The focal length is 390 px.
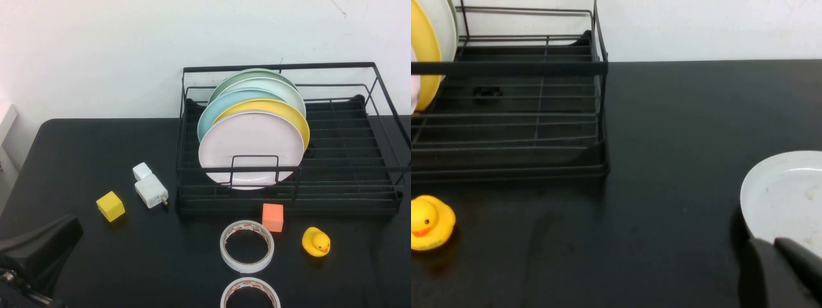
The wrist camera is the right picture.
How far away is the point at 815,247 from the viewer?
380 mm

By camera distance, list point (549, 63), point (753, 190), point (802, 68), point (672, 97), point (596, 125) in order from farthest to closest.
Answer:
point (802, 68)
point (672, 97)
point (596, 125)
point (753, 190)
point (549, 63)

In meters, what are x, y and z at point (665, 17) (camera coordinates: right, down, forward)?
(0.087, -0.249, 0.674)

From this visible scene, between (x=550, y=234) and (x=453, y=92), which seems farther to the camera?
(x=453, y=92)

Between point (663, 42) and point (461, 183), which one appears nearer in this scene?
point (461, 183)

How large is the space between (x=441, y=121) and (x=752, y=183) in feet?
1.260

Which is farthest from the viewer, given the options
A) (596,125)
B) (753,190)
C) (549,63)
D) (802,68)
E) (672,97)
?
(802,68)

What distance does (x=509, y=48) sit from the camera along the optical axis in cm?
67.3

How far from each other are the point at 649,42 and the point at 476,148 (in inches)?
15.34

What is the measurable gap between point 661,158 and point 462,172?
227 millimetres

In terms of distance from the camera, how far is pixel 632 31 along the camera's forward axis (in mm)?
683

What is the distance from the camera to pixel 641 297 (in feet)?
1.100

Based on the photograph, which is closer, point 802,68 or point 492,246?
point 492,246

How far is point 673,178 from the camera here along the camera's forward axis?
450 millimetres

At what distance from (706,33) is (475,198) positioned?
0.504 metres

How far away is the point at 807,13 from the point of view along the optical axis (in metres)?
0.696

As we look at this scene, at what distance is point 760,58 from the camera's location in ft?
2.439

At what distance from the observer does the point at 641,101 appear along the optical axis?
0.573 meters

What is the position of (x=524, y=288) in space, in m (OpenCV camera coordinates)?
(-0.077, 0.108, 0.334)

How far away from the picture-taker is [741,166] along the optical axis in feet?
1.563

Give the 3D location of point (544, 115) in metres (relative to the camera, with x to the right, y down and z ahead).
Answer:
(-0.092, -0.062, 0.508)

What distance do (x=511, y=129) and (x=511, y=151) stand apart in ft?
0.163

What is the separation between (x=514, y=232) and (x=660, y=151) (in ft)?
0.673
